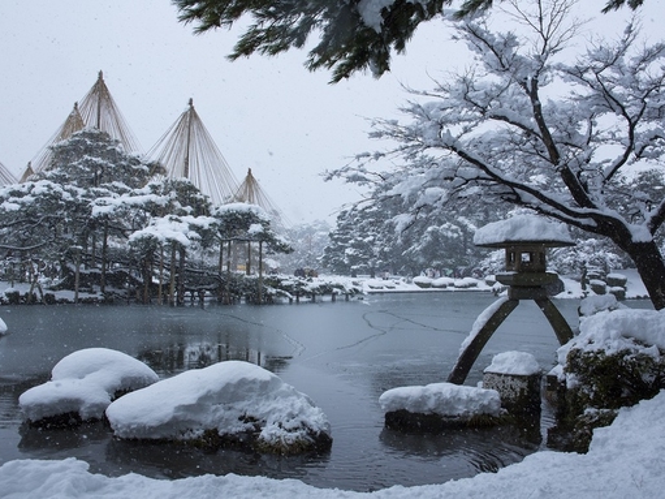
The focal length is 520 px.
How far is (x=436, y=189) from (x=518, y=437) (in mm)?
3573

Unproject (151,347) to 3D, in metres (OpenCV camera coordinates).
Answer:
(-4.18, 2.26, 12.18)

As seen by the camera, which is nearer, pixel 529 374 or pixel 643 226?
pixel 529 374

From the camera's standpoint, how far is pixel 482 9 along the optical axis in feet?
10.5

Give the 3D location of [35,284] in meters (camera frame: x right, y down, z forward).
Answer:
(-12.89, 1.53, 23.15)

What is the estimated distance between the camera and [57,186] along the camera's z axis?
22631mm

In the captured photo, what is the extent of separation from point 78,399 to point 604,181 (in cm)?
854

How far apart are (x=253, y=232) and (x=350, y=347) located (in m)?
12.7

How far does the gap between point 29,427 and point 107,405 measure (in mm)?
814

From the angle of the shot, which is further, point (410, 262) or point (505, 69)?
point (410, 262)

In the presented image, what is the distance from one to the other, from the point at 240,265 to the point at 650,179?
44.5m

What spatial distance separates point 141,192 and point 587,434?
23404mm

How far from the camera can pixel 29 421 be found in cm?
620

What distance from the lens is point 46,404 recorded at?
611 cm

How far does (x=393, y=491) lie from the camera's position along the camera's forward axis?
12.2 ft

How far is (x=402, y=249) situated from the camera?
46.8 meters

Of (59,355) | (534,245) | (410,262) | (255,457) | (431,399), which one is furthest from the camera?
(410,262)

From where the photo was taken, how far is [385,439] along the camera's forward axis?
225 inches

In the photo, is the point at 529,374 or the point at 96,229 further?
the point at 96,229

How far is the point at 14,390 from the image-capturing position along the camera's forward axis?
7953mm

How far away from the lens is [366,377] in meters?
9.36

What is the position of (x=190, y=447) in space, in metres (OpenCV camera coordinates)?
(-1.44, 2.01, 5.32)

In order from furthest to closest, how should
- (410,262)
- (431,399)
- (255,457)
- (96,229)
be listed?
(410,262) > (96,229) > (431,399) > (255,457)
